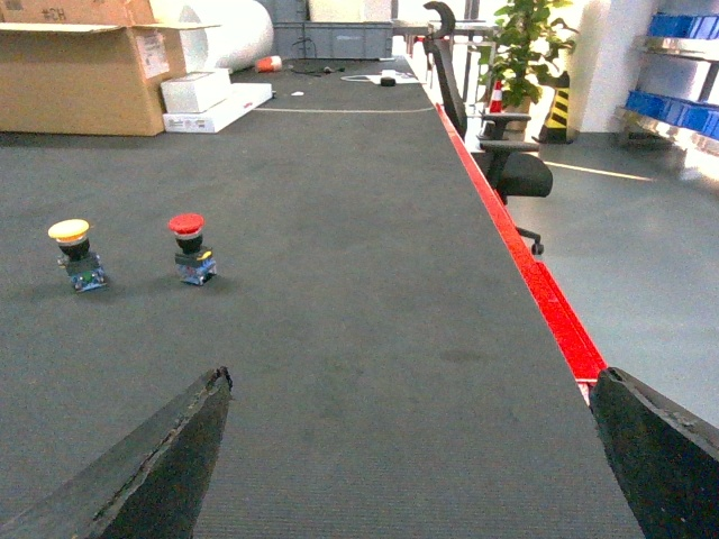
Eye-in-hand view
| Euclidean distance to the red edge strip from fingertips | 15.8 in. |
